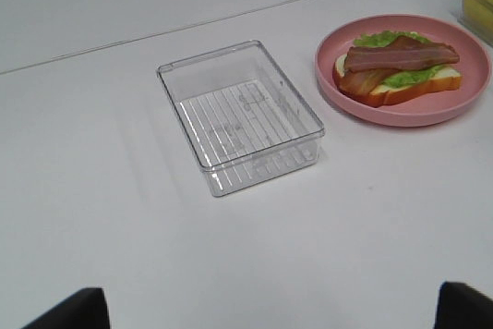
Query: would the tray be more than 9 inches across
Format: JSON
Result: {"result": false}
Query: Could you tell me how far apart the sandwich at pixel column 397, row 65 and the tray at pixel column 240, row 116 really are (inches)? Format: JSON
Result: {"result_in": 7.8}
Query: What's the depth of the sandwich in this frame (inches)? Format: JSON
Result: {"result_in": 21.5}
